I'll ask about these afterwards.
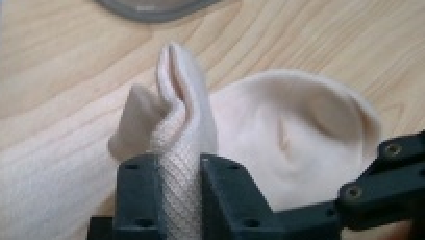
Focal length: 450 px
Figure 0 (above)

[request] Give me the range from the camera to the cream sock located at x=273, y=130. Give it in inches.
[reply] 8.4
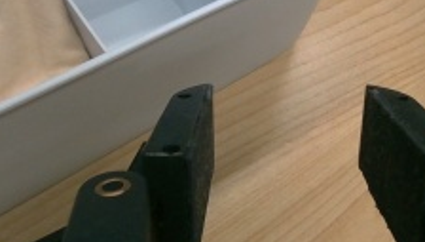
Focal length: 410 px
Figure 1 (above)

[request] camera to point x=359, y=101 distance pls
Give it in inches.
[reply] 8.5
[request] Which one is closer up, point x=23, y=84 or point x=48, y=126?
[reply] point x=48, y=126
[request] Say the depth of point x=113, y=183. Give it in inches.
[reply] 2.8
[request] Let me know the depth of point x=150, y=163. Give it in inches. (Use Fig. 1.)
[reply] 2.9
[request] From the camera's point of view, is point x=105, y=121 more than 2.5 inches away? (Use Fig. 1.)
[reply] Yep.
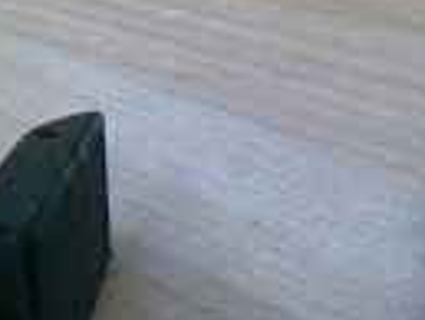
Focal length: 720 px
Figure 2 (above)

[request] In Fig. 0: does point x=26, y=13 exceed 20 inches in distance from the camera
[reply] Nope.
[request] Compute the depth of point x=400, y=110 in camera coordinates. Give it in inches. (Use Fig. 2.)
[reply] 4.6
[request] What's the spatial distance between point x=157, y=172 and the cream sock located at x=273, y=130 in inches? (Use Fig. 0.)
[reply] 4.6
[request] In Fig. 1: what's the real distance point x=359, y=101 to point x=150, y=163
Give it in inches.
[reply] 6.7
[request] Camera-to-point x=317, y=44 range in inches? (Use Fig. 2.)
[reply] 4.9
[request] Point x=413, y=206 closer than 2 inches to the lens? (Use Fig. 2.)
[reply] Nope.
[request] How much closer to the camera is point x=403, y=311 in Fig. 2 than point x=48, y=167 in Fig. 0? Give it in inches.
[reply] 2.8
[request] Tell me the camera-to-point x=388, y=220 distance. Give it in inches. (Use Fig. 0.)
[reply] 6.8
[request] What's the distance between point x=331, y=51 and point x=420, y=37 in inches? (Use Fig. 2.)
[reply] 0.6
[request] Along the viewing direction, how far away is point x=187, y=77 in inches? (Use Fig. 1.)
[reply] 6.7
